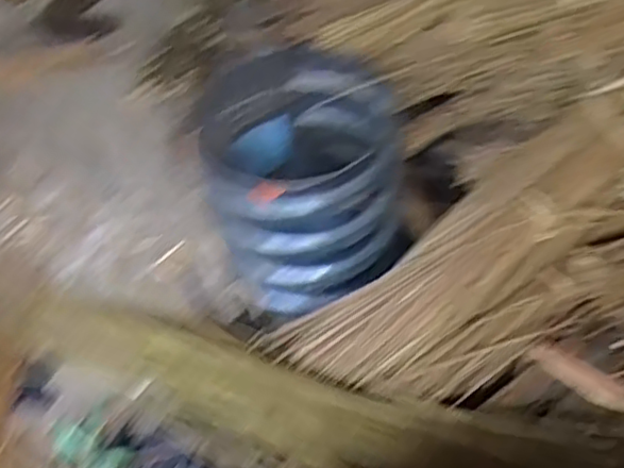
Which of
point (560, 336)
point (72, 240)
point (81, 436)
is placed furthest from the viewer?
point (72, 240)

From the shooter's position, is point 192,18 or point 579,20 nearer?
point 579,20

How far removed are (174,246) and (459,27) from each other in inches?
20.64

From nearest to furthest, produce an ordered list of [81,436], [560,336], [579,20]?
[560,336]
[579,20]
[81,436]

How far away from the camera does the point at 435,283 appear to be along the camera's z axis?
78.7cm

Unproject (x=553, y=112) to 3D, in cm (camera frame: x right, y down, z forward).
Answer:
(30.7, -15.5, 86.7)

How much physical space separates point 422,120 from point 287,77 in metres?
0.191

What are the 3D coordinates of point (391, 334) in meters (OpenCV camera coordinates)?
(0.092, 0.116, 0.789)

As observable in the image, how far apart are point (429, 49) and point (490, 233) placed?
0.788 feet

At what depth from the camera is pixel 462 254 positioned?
78.2 centimetres

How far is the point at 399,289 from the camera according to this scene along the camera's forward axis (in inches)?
31.91

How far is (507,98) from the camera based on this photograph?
0.869 metres

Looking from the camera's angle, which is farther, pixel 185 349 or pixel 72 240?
pixel 72 240

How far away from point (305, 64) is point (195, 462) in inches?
20.49

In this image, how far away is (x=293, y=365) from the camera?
0.820 metres

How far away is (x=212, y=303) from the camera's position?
1.022m

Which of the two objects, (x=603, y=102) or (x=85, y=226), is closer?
(x=603, y=102)

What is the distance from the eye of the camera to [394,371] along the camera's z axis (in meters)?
0.759

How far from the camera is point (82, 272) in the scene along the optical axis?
1.040m

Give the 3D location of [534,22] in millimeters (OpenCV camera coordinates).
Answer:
(257, -244, 791)

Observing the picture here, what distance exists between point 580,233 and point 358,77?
0.349 metres

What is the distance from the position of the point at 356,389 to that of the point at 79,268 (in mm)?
504

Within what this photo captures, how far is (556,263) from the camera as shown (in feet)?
2.464
